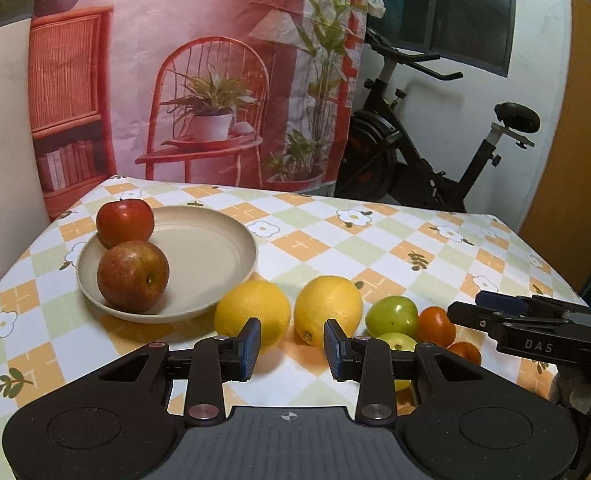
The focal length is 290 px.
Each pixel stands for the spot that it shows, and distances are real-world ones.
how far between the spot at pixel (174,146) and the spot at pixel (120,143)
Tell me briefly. Straight line: 6.7 inches.
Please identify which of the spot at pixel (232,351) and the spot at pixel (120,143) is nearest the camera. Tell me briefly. That's the spot at pixel (232,351).
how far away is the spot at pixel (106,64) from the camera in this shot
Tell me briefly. Roughly 19.8 inches.
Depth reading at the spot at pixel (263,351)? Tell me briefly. Estimated at 7.9 inches.
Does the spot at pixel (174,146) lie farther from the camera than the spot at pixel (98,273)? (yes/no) Yes.
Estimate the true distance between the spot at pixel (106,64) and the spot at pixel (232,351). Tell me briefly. My estimate is 29.6 inches.
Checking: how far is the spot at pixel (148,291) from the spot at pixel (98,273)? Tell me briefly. 1.9 inches
